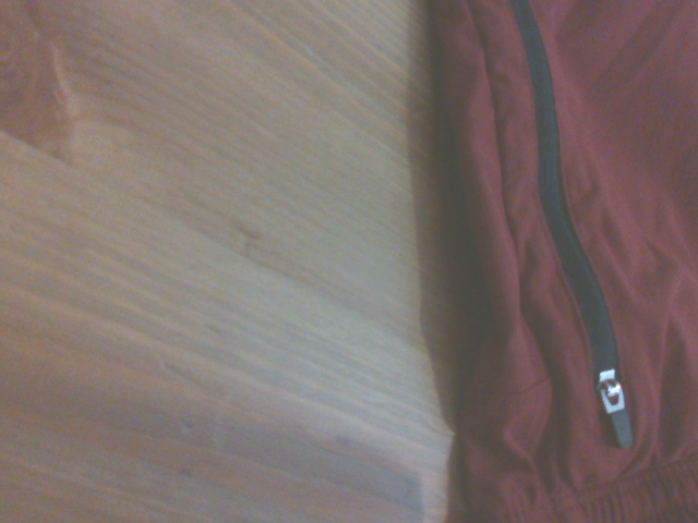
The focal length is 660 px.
How far does the surface at x=647, y=182 lie from the point of view of this shot?
24.1 cm.
The surface at x=228, y=120 — depth?
15.4 cm.
Please tell me the depth of the surface at x=358, y=120 as seen from the camera.
17.6 cm.
I need the actual distance from the surface at x=35, y=507 to the surface at x=56, y=424, not the on-screen one.
1.5 cm.
